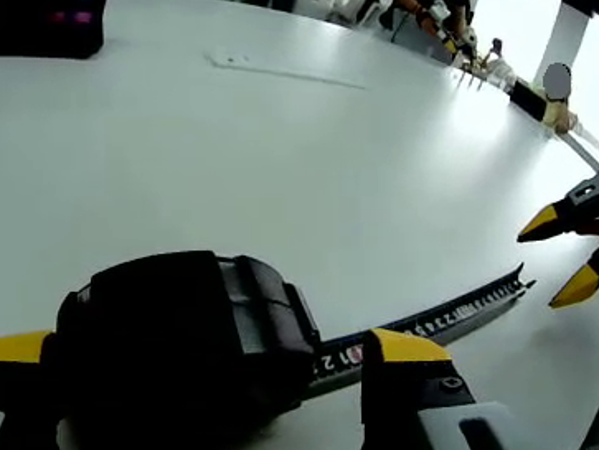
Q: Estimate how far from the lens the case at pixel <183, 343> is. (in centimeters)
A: roughly 7.3 centimeters
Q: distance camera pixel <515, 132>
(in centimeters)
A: roughly 86.9 centimeters
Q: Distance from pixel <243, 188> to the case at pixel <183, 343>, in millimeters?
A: roughly 193 millimeters
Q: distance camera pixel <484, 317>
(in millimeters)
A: roughly 234 millimeters
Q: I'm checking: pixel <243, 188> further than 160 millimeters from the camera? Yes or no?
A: yes
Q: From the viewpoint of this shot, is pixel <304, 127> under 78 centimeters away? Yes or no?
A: yes
